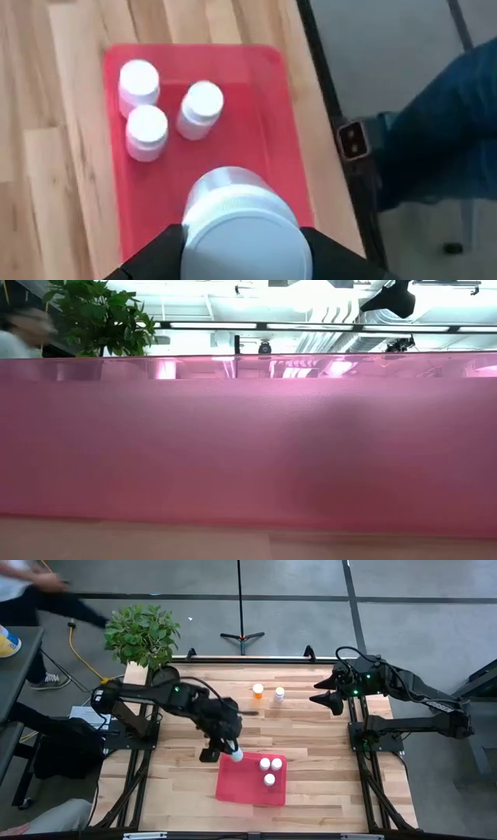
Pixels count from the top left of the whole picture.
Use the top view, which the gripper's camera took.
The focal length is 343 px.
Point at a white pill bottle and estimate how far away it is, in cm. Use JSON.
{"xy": [243, 269], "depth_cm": 8.5}
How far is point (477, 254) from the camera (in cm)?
141.9
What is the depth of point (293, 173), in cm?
41.0
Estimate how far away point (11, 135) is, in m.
0.35
